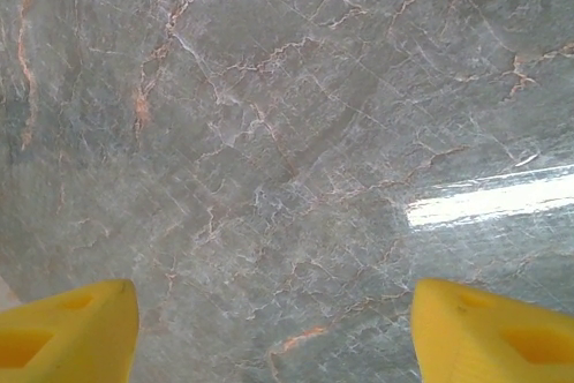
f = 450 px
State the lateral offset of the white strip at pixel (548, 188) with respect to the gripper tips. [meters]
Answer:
0.094 to the right
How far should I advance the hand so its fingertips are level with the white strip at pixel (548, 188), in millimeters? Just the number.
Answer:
60
